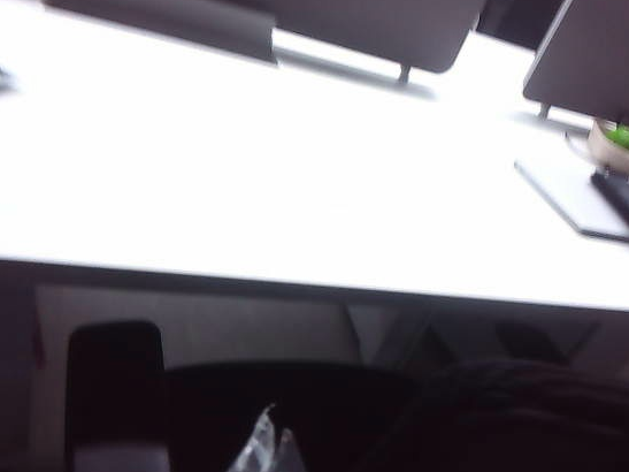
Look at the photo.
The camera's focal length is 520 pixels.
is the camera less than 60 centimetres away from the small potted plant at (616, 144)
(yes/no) No.
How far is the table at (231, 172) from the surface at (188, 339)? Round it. 87 centimetres.
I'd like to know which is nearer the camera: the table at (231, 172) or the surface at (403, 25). The table at (231, 172).
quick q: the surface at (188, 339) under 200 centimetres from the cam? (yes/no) Yes.
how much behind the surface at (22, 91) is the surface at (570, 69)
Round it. 70 centimetres.
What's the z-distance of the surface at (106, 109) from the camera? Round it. 62 centimetres.
